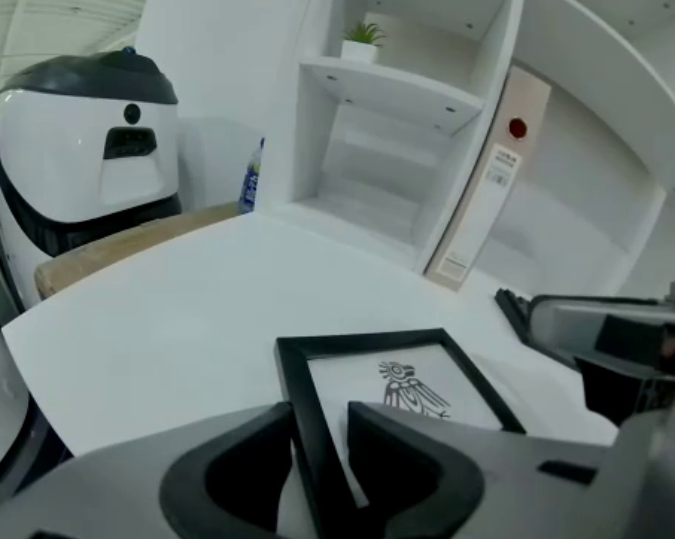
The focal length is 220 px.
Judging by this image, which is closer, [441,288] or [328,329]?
[328,329]

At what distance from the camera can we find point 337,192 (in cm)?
55.6

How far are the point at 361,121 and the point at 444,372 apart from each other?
61.3 cm

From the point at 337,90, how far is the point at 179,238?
0.372 m

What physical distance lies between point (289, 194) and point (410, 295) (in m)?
0.296

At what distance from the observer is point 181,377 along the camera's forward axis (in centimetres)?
9.9

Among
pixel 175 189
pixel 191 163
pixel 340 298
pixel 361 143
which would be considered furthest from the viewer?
pixel 191 163

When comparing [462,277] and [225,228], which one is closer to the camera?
[225,228]

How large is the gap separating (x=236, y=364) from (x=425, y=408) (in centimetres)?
11.9

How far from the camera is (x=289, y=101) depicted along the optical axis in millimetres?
300

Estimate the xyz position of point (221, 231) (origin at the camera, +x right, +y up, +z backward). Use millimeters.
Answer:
(-149, 52, -270)

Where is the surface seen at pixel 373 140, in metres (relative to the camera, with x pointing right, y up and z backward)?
(0.097, 0.340, -0.559)

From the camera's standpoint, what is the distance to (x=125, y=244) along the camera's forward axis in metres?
0.306

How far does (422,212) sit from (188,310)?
1.526 ft

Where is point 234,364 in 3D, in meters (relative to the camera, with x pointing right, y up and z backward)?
(-0.061, -0.056, -0.119)

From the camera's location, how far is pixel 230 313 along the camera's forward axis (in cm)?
15.4

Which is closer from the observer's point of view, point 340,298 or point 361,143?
point 340,298

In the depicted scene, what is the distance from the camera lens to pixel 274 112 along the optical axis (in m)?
0.298

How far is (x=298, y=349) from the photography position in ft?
0.418

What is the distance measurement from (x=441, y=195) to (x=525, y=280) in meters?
0.396

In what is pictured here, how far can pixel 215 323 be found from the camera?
14.1 centimetres

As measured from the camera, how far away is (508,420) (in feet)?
0.393

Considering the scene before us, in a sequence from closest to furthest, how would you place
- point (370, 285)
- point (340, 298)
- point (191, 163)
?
point (340, 298)
point (370, 285)
point (191, 163)
